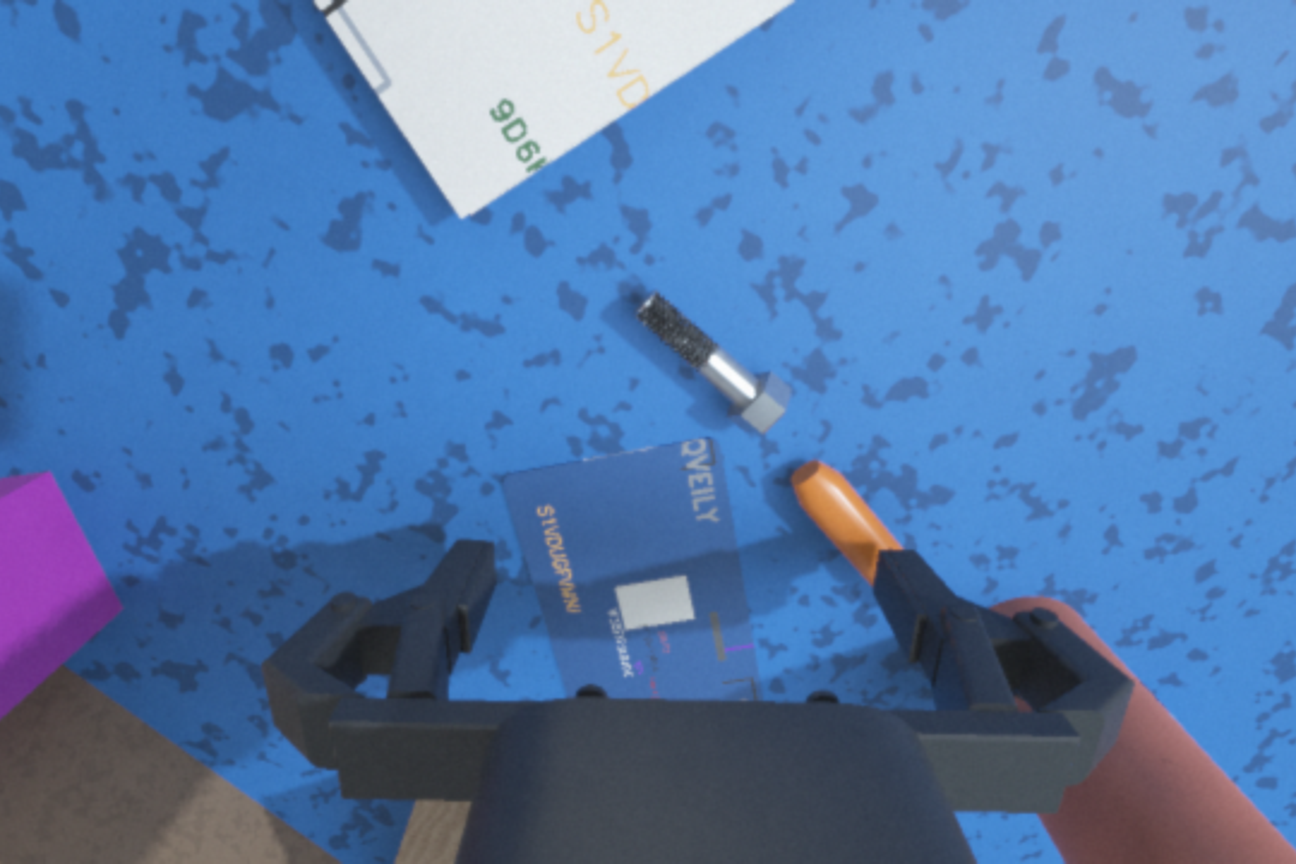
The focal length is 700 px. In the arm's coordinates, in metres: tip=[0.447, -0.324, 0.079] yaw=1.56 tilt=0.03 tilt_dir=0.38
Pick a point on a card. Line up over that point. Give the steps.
Card: pixel (639, 572)
Going straight down, the gripper lands at: (681, 529)
Gap right in the image ≈ -0.011 m
Gap up in the image ≈ -0.013 m
Image right, in the arm's axes = (cos(yaw), sin(yaw)) = (cos(1.56), sin(1.56)) = (0.011, 1.000)
Image up, in the arm's axes = (-sin(yaw), cos(yaw)) = (-1.000, 0.011)
Move = gap right × image right + gap up × image up = -0.011 × (0.011, 1.000) + (-0.013) × (-1.000, 0.011) = (0.013, -0.011) m
Goal = tip + move = (0.447, -0.324) + (0.013, -0.011) = (0.460, -0.335) m
Length of the move = √(0.013² + (-0.011)²) = 0.017 m
Lined up to begin with (within 0.02 m)? 0.017 < 0.02, so yes
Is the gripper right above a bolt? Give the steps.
Bolt: pixel (716, 366)
Going straight down, the gripper lands at: (681, 529)
Gap right in the image ≈ 0.005 m
Gap up in the image ≈ 0.045 m
Image right, in the arm's axes = (cos(yaw), sin(yaw)) = (cos(1.56), sin(1.56)) = (0.011, 1.000)
Image up, in the arm's axes = (-sin(yaw), cos(yaw)) = (-1.000, 0.011)
Move = gap right × image right + gap up × image up = 0.005 × (0.011, 1.000) + 0.045 × (-1.000, 0.011) = (-0.045, 0.005) m
Goal = tip + move = (0.447, -0.324) + (-0.045, 0.005) = (0.402, -0.319) m
Length of the move = √((-0.045)² + 0.005²) = 0.045 m
Lined up (within 0.02 m)? 0.045 ≥ 0.02, so no
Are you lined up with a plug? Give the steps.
Plug: pixel (843, 517)
Going straight down, the gripper lands at: (681, 529)
Gap right in the image ≈ 0.037 m
Gap up in the image ≈ 0.009 m
Image right, in the arm's axes = (cos(yaw), sin(yaw)) = (cos(1.56), sin(1.56)) = (0.011, 1.000)
Image up, in the arm's axes = (-sin(yaw), cos(yaw)) = (-1.000, 0.011)
Move = gap right × image right + gap up × image up = 0.037 × (0.011, 1.000) + 0.009 × (-1.000, 0.011) = (-0.009, 0.037) m
Goal = tip + move = (0.447, -0.324) + (-0.009, 0.037) = (0.438, -0.287) m
Length of the move = √((-0.009)² + 0.037²) = 0.038 m
Lined up (within 0.02 m)? 0.038 ≥ 0.02, so no
